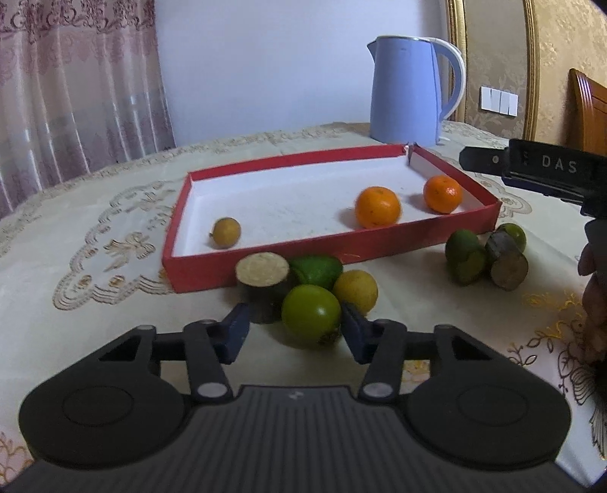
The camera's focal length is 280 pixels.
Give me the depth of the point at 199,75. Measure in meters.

1.030 meters

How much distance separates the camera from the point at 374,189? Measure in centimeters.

24.5 centimeters

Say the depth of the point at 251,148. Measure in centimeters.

52.3 centimeters

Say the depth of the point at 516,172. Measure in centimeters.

11.7 centimeters

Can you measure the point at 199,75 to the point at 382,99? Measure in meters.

0.918 meters

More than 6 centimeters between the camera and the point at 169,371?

yes

